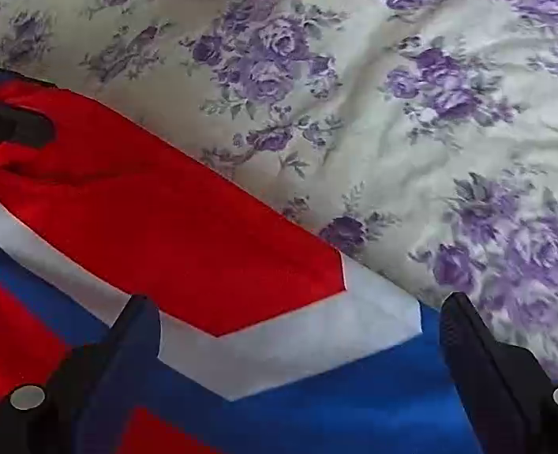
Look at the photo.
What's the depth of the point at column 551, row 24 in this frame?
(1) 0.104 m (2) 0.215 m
2
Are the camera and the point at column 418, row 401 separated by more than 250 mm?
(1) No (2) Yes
1
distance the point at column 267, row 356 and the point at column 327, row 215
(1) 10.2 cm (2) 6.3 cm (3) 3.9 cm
2
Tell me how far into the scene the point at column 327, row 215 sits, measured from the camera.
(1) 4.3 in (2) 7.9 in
2
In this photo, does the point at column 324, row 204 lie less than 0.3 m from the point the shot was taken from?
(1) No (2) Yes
2
